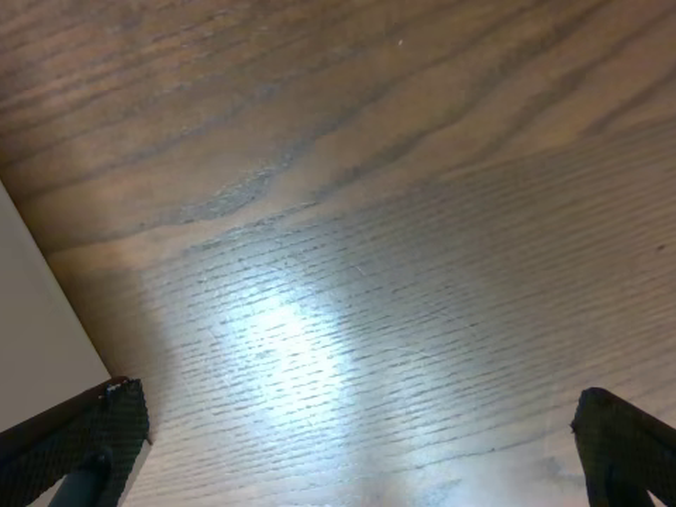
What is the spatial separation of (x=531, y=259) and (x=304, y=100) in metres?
0.13

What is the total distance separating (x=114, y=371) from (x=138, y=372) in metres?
0.01

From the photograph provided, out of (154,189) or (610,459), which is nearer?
(610,459)

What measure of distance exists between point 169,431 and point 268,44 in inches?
8.27

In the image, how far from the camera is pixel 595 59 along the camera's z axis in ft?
0.61

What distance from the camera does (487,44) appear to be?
0.603 ft

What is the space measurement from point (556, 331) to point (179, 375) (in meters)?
0.20

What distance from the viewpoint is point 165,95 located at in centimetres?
19.5

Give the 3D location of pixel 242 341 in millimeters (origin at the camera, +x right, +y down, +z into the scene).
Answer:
(-49, 45, 238)

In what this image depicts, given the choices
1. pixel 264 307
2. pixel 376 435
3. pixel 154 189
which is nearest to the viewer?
pixel 154 189

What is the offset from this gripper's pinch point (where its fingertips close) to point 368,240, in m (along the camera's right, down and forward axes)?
(0.011, -0.041, 0.122)

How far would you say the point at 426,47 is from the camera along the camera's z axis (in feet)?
0.61

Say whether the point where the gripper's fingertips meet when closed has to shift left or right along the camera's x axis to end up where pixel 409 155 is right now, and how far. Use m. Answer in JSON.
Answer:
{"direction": "right", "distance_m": 0.028}

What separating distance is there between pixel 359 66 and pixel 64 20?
0.12 meters

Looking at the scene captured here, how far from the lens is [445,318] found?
0.23 meters

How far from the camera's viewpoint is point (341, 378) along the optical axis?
245mm

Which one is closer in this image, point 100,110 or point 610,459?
point 610,459

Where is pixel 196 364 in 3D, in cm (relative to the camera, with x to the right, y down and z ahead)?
(-7.4, 5.8, 24.3)

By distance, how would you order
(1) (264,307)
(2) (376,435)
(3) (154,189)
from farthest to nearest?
1. (2) (376,435)
2. (1) (264,307)
3. (3) (154,189)

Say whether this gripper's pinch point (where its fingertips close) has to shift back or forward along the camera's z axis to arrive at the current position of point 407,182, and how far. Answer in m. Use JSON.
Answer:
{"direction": "forward", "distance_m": 0.111}

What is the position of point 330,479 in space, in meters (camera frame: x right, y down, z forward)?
(-0.004, 0.134, 0.271)

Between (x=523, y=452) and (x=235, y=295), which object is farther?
(x=523, y=452)

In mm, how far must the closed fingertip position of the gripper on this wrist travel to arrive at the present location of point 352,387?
157

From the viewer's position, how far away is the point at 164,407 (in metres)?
0.26

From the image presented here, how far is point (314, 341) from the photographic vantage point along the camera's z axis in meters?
0.24

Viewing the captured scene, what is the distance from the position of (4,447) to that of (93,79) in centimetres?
16.7

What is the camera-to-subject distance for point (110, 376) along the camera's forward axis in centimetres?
24.7
